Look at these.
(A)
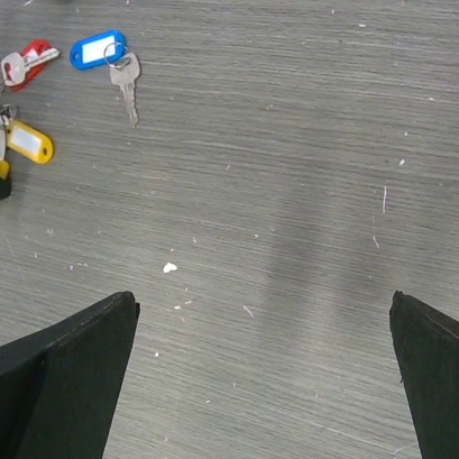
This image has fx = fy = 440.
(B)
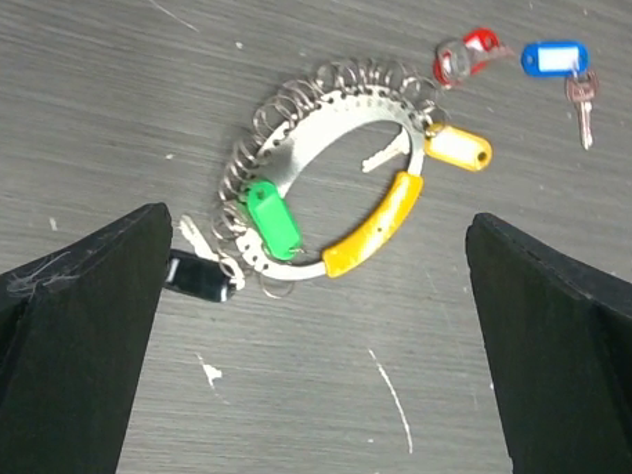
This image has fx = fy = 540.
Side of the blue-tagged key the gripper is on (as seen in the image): left
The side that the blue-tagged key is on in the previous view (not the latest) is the left.
